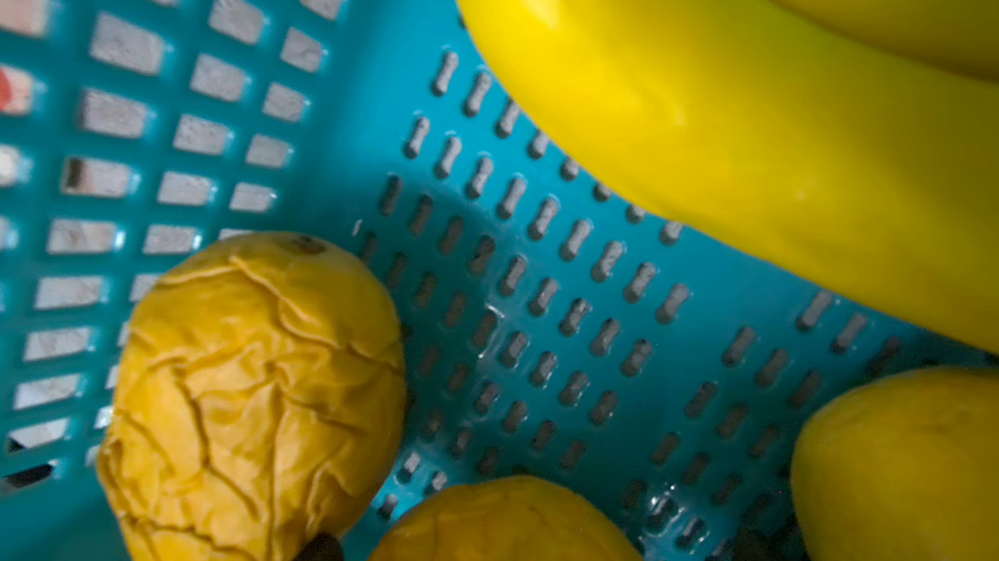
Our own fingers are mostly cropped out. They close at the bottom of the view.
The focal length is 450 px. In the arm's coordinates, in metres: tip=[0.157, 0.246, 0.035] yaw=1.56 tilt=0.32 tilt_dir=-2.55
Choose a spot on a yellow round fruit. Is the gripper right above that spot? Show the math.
Yellow round fruit: pixel (253, 434)
Spot straight below the gripper: (527, 557)
Gap right in the image ≈ -0.044 m
Gap up in the image ≈ 0.033 m
Image right, in the arm's axes = (cos(yaw), sin(yaw)) = (cos(1.56), sin(1.56)) = (0.011, 1.000)
Image up, in the arm's axes = (-sin(yaw), cos(yaw)) = (-1.000, 0.011)
Move = gap right × image right + gap up × image up = -0.044 × (0.011, 1.000) + 0.033 × (-1.000, 0.011) = (-0.033, -0.044) m
New position = tip + move = (0.157, 0.246) + (-0.033, -0.044) = (0.124, 0.202) m
Length of the move = √((-0.033)² + (-0.044)²) = 0.055 m
Lined up (within 0.02 m)? 0.055 ≥ 0.02, so no
